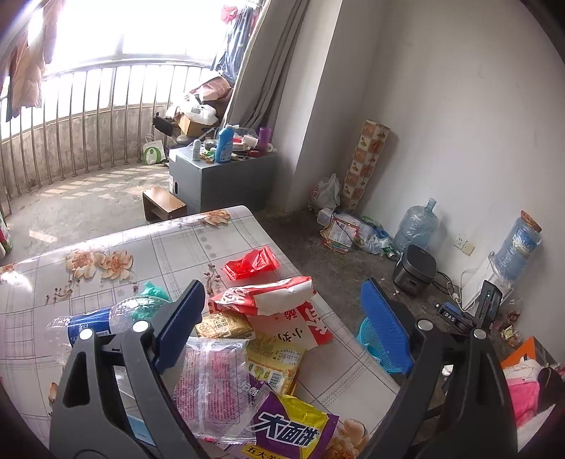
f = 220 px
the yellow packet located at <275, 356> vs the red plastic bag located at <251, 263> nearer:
The yellow packet
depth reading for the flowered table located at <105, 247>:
32.4 centimetres
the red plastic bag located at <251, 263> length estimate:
9.9 centimetres
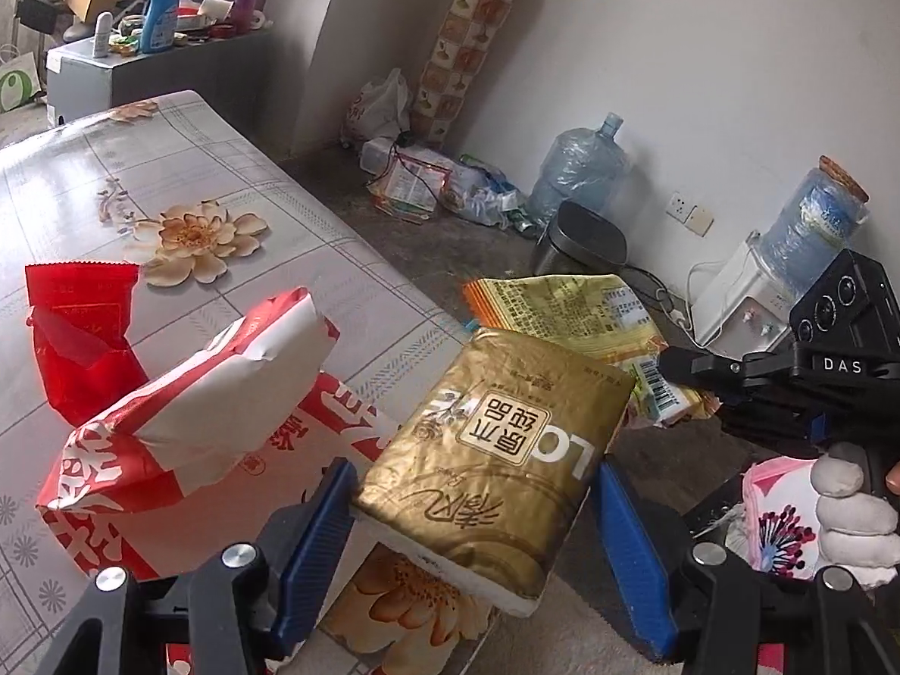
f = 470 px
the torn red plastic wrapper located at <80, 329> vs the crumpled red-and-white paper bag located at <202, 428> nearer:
The crumpled red-and-white paper bag
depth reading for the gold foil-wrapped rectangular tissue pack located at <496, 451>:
11.7 centimetres
